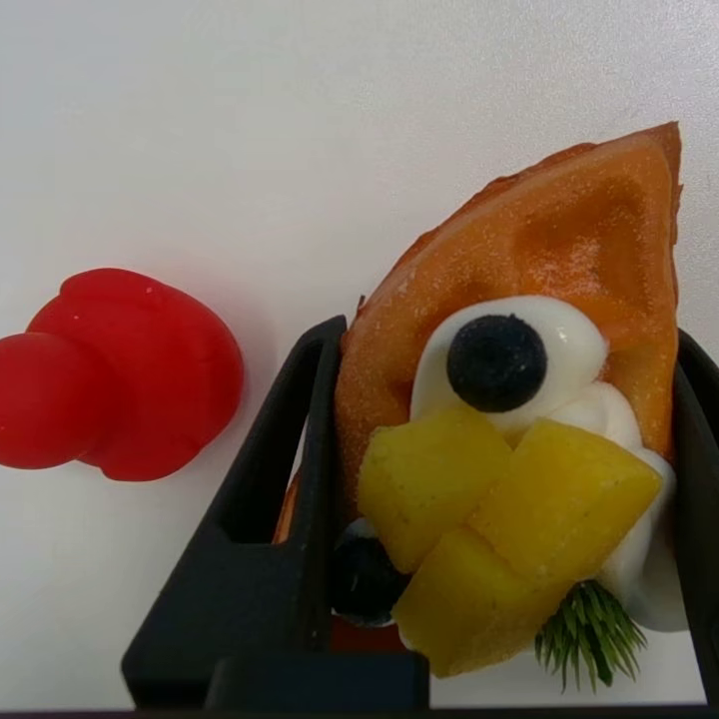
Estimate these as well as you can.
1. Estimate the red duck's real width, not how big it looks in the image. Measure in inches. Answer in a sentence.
I'd put it at 1.8 in.
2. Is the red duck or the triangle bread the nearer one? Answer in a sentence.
It's the triangle bread.
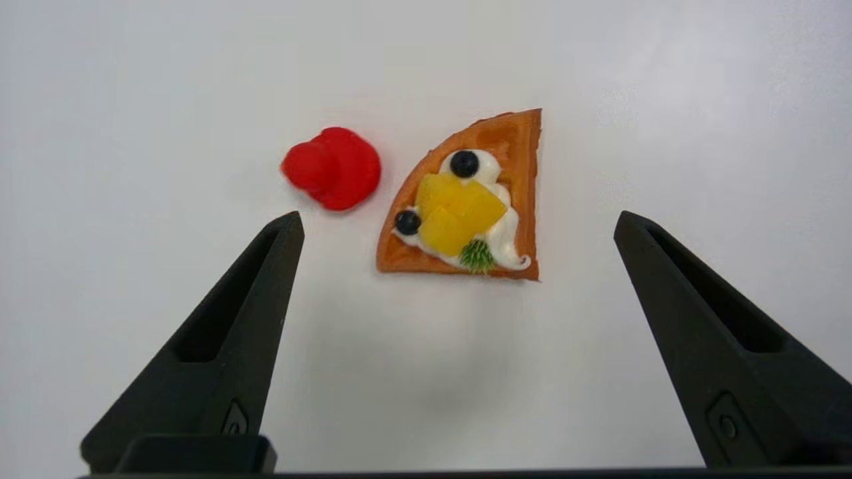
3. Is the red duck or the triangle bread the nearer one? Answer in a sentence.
It's the triangle bread.
